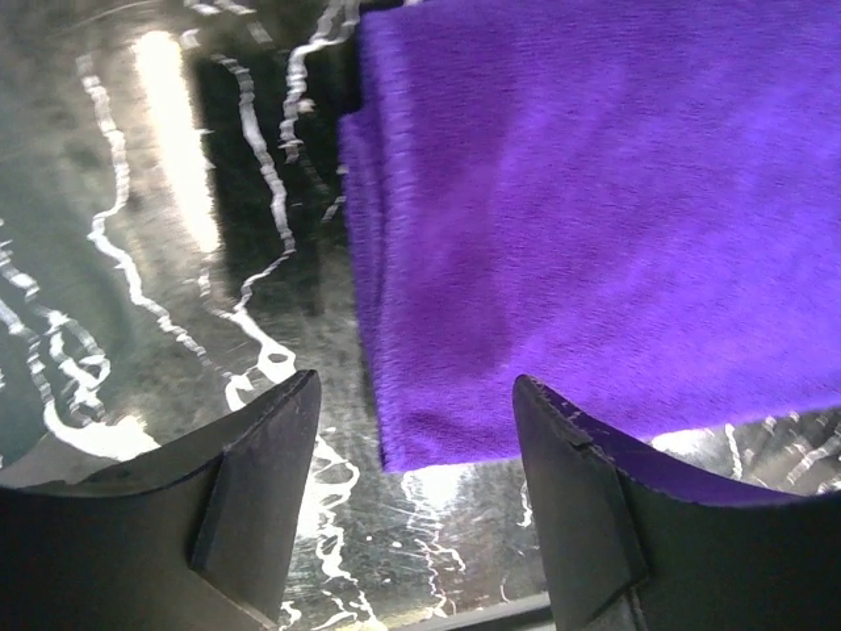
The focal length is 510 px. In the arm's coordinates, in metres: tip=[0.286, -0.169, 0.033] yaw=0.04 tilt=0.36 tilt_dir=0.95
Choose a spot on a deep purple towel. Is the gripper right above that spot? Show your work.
Deep purple towel: pixel (594, 187)
Going straight down, the gripper lands at: (407, 360)
Error right in the image: about 0.055 m
Error up in the image: about 0.051 m
Image right, in the arm's axes = (cos(yaw), sin(yaw)) = (cos(0.04), sin(0.04)) = (0.999, 0.040)
Image up, in the arm's axes = (-sin(yaw), cos(yaw)) = (-0.040, 0.999)
Move = error right * image right + error up * image up = 0.055 * (0.999, 0.040) + 0.051 * (-0.040, 0.999) = (0.053, 0.053) m
New position = tip + move = (0.286, -0.169) + (0.053, 0.053) = (0.339, -0.116) m
Distance to move = sqrt(0.053^2 + 0.053^2) = 0.075 m
Lined up (within 0.02 m)? 0.075 >= 0.02, so no
